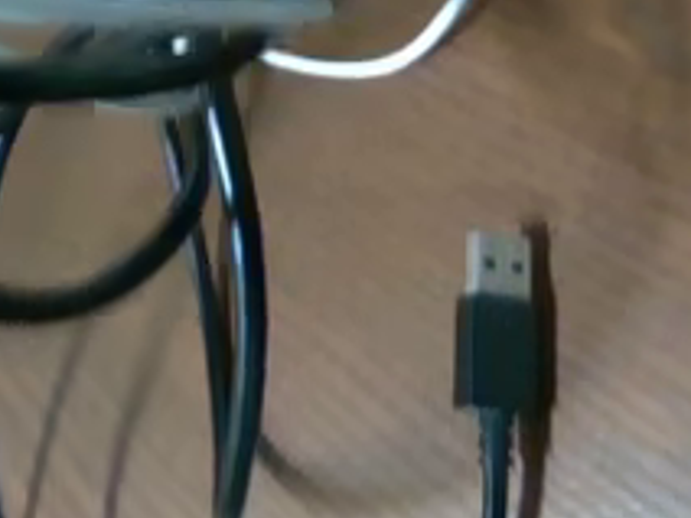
How far into the scene is the black USB plug at [497, 320], counting from the camera?
Answer: Somewhere near 19.0 cm.
Tell me if the point at [679, 187] is farther away than the point at [435, 265]. True or false?
Answer: false
the point at [412, 330] further than 10 cm from cam
True or false?
Answer: true
